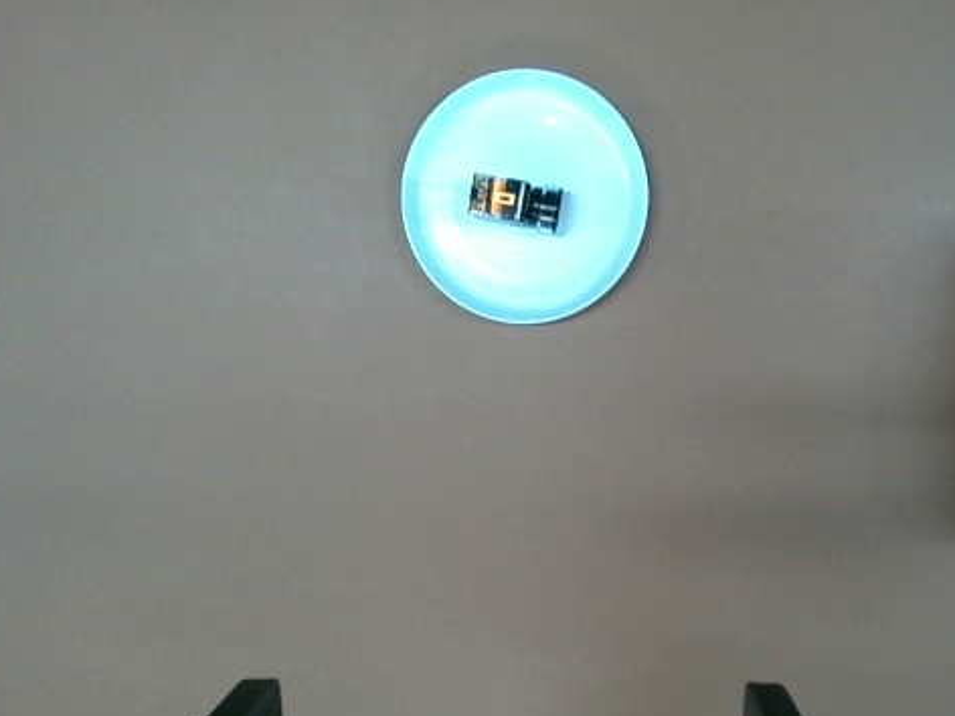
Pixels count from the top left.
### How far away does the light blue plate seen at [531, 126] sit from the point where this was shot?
58.6 centimeters

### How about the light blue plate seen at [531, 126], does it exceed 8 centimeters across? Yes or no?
Yes

